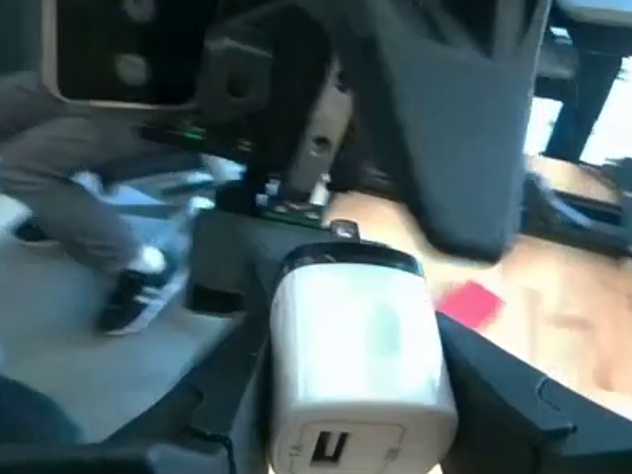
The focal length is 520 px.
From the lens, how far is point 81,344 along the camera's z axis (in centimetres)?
134.2

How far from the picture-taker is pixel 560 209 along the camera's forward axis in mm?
533

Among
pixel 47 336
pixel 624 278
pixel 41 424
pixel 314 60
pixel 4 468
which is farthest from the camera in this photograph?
pixel 47 336

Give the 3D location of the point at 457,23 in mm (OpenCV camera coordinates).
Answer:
(26, -40, 98)

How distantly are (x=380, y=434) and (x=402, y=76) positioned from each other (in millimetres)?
55

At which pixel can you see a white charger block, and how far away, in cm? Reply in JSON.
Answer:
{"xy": [357, 365], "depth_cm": 8.0}

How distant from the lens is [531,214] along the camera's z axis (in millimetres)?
543

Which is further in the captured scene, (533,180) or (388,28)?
(533,180)

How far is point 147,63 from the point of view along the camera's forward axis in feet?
0.479

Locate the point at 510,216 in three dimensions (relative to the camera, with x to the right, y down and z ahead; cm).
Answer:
(2.7, -0.3, 7.3)

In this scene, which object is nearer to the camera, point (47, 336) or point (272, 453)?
point (272, 453)

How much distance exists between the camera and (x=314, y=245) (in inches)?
3.77

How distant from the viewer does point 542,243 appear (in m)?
0.542

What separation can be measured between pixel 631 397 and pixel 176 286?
1.273 meters

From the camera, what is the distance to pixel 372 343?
0.082 metres

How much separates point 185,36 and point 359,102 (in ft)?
0.269

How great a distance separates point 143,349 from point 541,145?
1045 mm

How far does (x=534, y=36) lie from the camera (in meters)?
0.096
